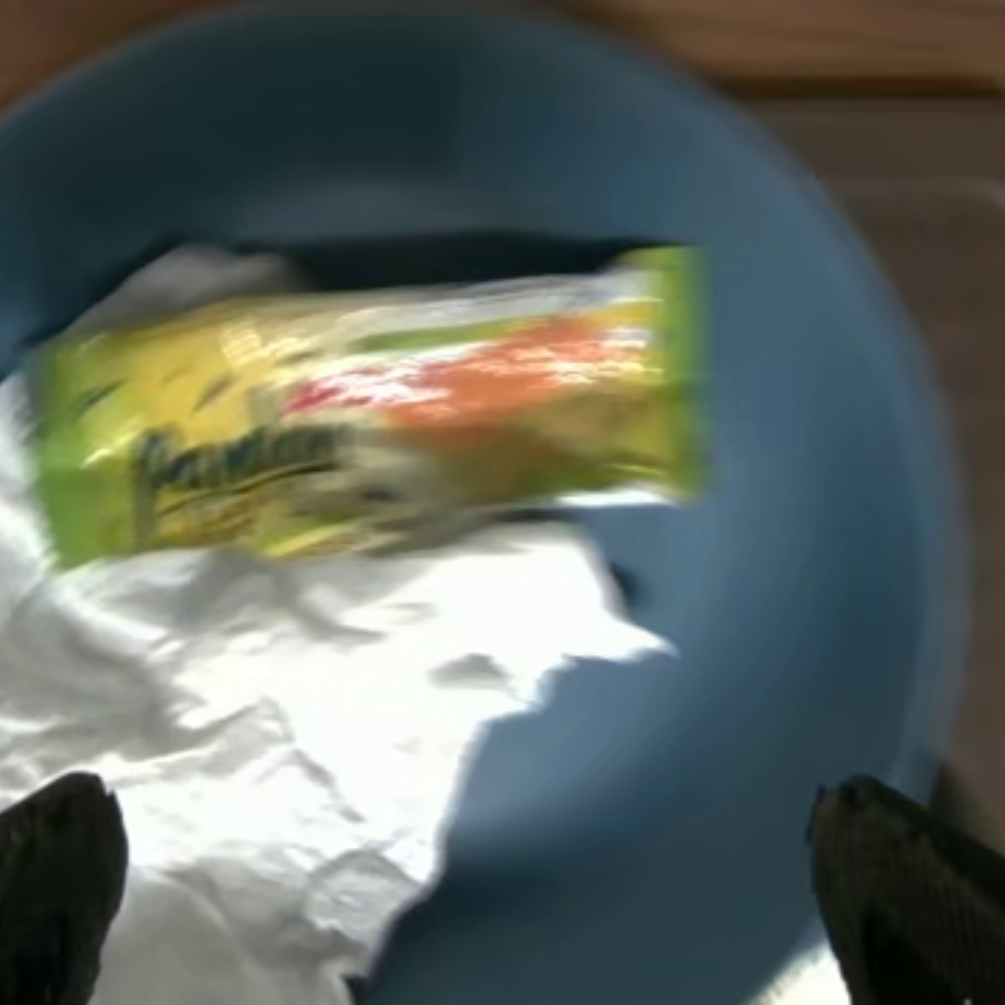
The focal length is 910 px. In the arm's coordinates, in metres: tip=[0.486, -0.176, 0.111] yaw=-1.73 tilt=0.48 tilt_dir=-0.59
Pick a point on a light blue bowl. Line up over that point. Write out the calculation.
Light blue bowl: pixel (274, 127)
Where the gripper would land: (372, 675)
Offset right in the image ≈ -0.019 m
Offset up in the image ≈ 0.101 m
Image right, in the arm's axes = (cos(yaw), sin(yaw)) = (cos(-1.73), sin(-1.73)) = (-0.159, -0.987)
Image up, in the arm's axes = (-sin(yaw), cos(yaw)) = (0.987, -0.159)
Move = offset right × image right + offset up × image up = -0.019 × (-0.159, -0.987) + 0.101 × (0.987, -0.159) = (0.103, 0.003) m
Goal = tip + move = (0.486, -0.176) + (0.103, 0.003) = (0.589, -0.173) m
Distance to move = √(0.103² + 0.003²) = 0.103 m
Lined up before the move (within 0.02 m)? 0.103 ≥ 0.02, so no
